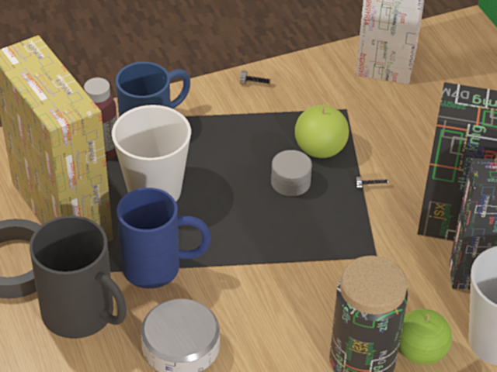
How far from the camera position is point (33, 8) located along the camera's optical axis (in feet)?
10.206

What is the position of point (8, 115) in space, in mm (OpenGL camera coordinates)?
(-273, 81, -1398)

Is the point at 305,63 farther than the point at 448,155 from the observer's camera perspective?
Yes

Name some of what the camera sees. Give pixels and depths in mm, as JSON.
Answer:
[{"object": "cup", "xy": [152, 141], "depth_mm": 1497}, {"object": "bolt", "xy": [253, 78], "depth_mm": 1638}]

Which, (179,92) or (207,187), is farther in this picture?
(179,92)

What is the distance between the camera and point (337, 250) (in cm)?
144.8

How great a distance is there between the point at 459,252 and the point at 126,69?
0.475 meters

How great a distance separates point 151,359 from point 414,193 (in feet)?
1.335

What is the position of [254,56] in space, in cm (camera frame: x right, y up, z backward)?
(1.4, 31.7, -300.0)

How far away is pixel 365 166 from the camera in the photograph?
5.073ft

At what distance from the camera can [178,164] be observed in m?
1.436

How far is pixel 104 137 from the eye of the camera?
151.5 cm

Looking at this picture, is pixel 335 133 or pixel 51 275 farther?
pixel 335 133

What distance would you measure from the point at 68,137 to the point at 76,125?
0.054ft

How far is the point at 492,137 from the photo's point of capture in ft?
4.369

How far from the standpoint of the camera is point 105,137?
1516 millimetres

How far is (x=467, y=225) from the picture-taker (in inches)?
52.44

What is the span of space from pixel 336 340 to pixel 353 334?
0.039 m
